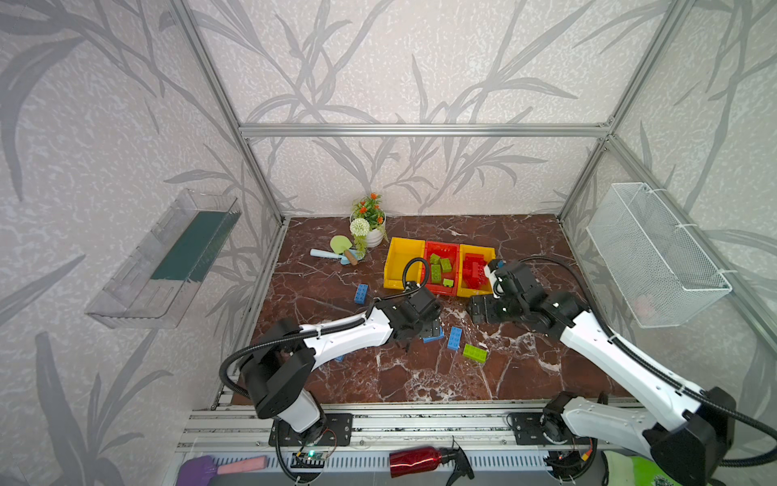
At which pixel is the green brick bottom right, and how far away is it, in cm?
(471, 351), 86.6 cm
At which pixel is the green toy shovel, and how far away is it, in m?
(340, 245), 1.135 m
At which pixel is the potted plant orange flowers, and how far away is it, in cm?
(368, 223), 100.8 cm
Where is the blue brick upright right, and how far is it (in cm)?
(453, 344), 88.1 cm
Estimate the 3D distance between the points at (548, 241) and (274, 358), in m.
1.03
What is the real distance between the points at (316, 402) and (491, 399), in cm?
45.5
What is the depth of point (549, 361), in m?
0.86
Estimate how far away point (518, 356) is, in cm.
87.3
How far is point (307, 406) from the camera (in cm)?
57.9
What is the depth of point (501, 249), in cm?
113.0
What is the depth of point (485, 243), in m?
1.15
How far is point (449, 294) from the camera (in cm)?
97.8
